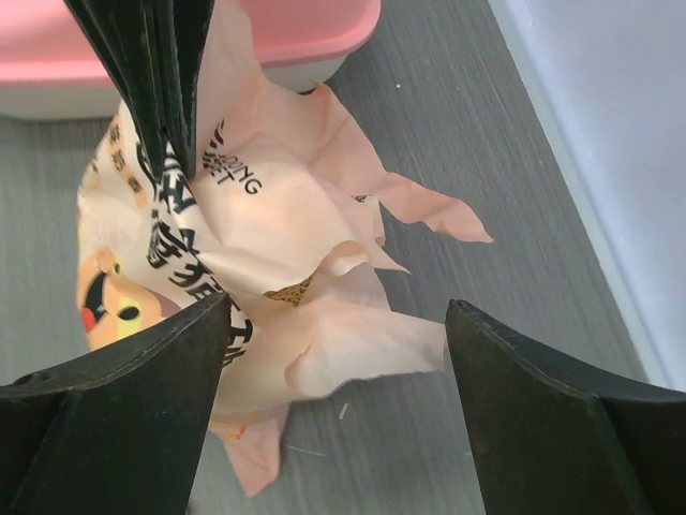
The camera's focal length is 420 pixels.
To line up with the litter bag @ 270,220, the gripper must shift left.
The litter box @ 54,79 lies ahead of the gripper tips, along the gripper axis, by 17.8 centimeters.
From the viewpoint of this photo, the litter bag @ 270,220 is 15.0 centimeters away.
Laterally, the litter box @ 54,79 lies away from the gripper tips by 18.6 centimeters to the left.
